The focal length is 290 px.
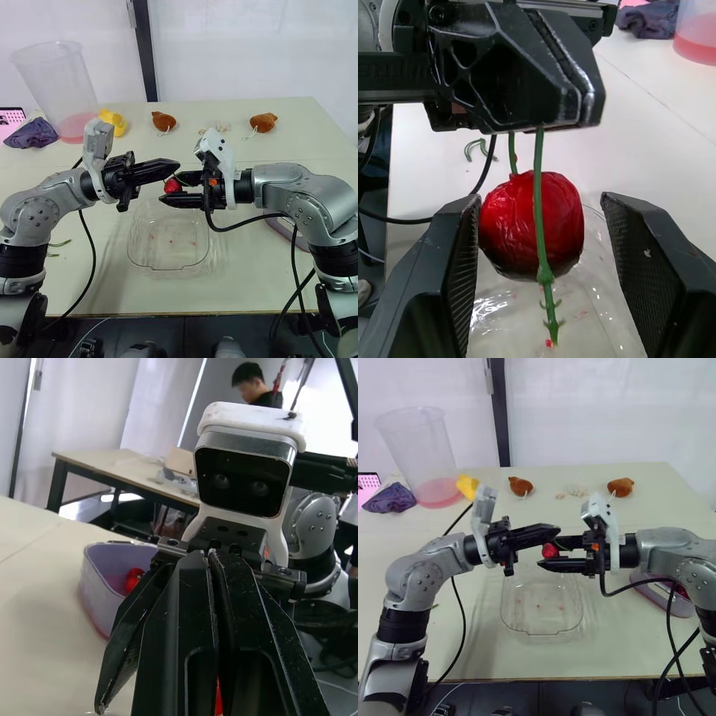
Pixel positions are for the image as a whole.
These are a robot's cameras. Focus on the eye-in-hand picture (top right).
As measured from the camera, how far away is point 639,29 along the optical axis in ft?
1.899

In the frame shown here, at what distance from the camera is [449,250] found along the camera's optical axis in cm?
6.5

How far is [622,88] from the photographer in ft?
1.554

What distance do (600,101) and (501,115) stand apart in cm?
2.2

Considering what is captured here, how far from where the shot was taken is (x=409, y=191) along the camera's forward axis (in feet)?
1.210

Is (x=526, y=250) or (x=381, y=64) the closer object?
(x=526, y=250)

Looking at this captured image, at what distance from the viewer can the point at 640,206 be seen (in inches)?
3.21

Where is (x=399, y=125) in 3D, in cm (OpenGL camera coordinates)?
(-23.4, 9.0, -48.0)

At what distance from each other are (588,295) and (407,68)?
0.726 feet

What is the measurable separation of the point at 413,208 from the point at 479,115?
313mm

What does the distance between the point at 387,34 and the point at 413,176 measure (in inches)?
11.65

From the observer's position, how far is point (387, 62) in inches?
4.14

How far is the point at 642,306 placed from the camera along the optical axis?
0.240 ft

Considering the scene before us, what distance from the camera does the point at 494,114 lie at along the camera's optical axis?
0.215 feet

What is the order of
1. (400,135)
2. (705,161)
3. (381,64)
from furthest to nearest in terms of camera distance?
(400,135), (705,161), (381,64)

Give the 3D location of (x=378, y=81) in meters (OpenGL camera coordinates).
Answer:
(-0.060, 0.037, -0.106)

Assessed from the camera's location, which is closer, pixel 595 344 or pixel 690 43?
pixel 595 344

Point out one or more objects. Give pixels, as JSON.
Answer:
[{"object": "green stem", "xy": [538, 159]}]
